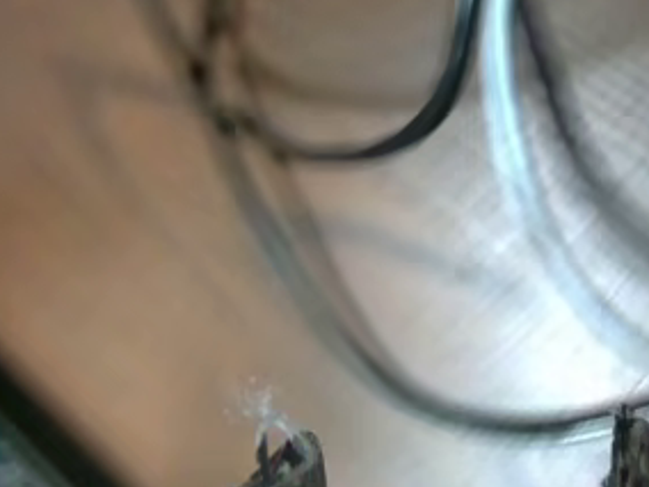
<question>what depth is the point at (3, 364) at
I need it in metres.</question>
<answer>0.388 m</answer>
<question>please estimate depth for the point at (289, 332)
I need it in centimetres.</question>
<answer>24.8 cm</answer>
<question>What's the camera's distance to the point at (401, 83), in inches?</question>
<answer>7.5 in</answer>
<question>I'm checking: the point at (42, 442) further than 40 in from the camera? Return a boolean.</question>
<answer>false</answer>
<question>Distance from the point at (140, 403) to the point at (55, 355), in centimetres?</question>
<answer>5.6 cm</answer>
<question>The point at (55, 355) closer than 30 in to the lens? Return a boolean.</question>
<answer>true</answer>
